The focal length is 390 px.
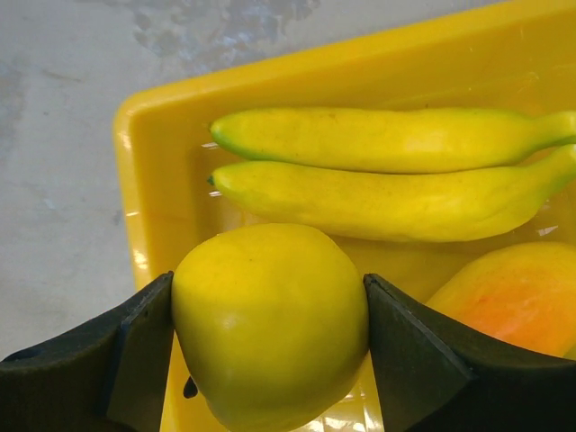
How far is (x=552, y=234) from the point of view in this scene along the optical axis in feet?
0.724

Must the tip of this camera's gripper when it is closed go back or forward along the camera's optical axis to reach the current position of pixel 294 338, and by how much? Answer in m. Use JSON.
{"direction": "back", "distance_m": 0.034}

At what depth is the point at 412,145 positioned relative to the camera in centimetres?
19.9

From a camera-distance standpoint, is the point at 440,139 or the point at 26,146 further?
the point at 26,146

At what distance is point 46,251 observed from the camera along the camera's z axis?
0.859 feet

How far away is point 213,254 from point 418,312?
2.61 inches

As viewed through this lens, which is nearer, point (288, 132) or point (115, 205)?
point (288, 132)

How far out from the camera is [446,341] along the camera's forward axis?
0.083 metres

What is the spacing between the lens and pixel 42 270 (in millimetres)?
261

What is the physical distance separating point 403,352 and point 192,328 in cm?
6.2

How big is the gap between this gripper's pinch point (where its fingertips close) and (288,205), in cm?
6.2

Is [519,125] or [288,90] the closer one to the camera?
[519,125]

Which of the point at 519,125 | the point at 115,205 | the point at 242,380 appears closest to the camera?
the point at 242,380

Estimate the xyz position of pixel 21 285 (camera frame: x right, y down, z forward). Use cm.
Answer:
(-18.5, 4.8, 26.3)

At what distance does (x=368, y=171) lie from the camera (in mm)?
211

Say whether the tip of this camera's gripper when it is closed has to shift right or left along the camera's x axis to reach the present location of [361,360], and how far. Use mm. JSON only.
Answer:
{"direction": "right", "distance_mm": 30}

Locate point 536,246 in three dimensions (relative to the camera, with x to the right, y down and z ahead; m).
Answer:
(0.120, 0.015, 0.191)

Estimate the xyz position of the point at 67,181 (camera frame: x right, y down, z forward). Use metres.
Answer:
(-0.152, -0.024, 0.264)

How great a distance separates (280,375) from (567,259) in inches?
5.89

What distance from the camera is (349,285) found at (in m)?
0.131

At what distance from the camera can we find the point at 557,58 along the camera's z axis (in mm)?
204

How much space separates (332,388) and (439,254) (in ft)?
0.439

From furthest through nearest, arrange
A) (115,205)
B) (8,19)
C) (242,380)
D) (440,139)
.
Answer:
(8,19) > (115,205) > (440,139) > (242,380)

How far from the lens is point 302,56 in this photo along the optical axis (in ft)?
0.622

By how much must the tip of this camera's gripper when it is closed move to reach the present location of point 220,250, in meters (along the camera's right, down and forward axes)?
(-0.017, -0.017, -0.017)

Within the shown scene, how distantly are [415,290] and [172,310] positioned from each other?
0.494 feet

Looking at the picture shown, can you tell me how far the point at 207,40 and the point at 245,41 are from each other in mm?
26
